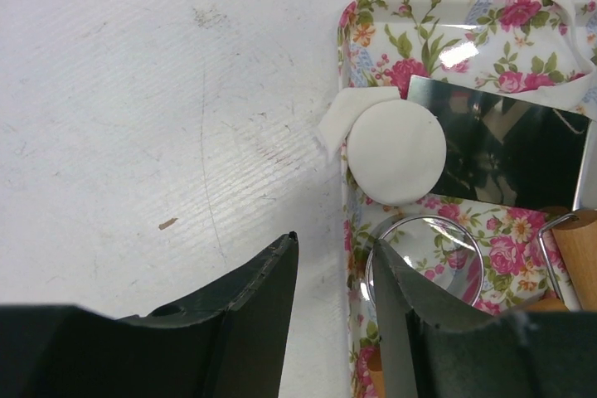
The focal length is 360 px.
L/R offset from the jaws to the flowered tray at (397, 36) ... 37 mm right
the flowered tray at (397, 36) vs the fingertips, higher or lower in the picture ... higher
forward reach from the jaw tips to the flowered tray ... 149 mm
